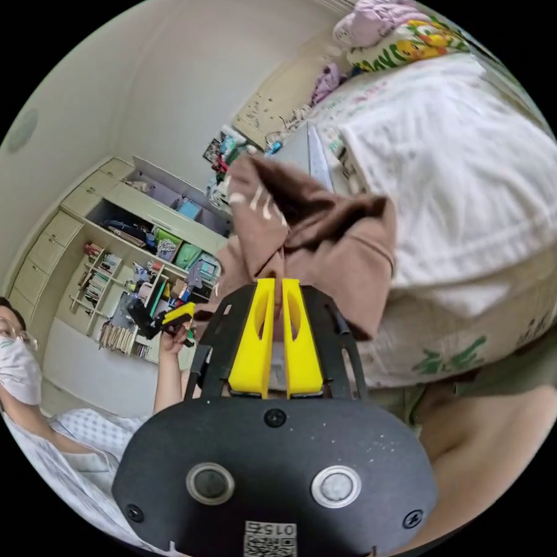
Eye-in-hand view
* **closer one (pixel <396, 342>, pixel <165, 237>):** pixel <396, 342>
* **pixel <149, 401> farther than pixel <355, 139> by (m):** 1.30
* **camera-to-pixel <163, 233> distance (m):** 2.00
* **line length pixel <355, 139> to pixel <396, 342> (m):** 0.28
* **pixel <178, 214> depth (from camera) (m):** 2.18
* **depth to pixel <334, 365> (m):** 0.06
